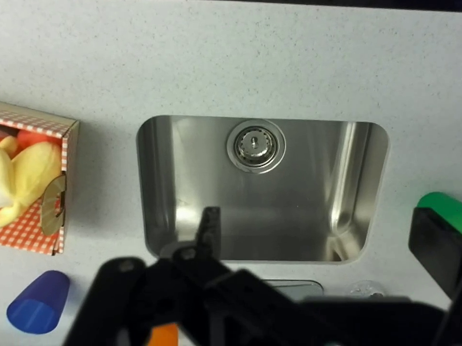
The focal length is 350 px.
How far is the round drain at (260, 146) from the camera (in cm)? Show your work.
True size ≈ 11.5 cm
Opposite edges: (226, 146), (284, 146)
Apparent size = 284 − 226 = 58 px
Distance = focal length × true size ÷ apparent size = 350 × 11.5 ÷ 58 = 69.4 cm
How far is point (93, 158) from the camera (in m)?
0.53
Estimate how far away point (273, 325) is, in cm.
7.9
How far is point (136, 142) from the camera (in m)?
0.52
